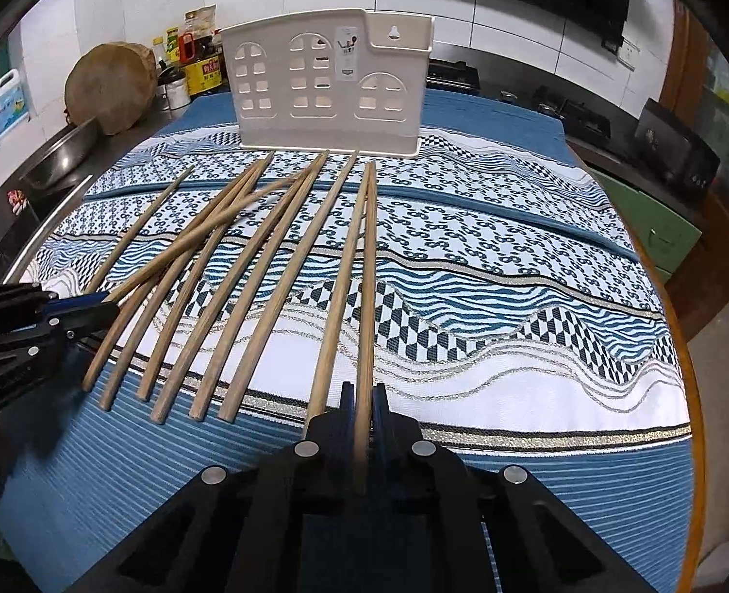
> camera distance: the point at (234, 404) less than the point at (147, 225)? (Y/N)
Y
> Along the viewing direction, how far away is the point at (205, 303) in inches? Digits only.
6.1
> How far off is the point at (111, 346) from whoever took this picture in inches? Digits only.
5.3
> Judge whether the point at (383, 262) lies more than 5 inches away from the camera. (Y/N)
Y
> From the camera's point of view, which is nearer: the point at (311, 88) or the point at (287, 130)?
point at (311, 88)
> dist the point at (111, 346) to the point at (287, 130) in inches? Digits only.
9.4
